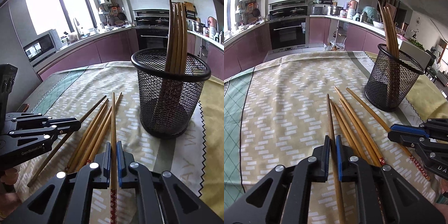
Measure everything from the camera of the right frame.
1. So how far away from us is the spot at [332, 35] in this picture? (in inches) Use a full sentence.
From where the picture was taken, the spot at [332, 35] is about 61.0 inches away.
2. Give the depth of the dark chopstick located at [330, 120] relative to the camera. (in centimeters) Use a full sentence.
The dark chopstick located at [330, 120] has a depth from the camera of 14.9 centimeters.
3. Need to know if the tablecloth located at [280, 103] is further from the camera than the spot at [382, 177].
yes
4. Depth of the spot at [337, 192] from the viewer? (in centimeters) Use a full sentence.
From where the picture was taken, the spot at [337, 192] is about 9.5 centimeters away.
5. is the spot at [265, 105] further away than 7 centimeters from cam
yes
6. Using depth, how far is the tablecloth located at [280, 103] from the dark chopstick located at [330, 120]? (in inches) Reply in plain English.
Straight-line distance, the tablecloth located at [280, 103] to the dark chopstick located at [330, 120]: 3.6 inches.
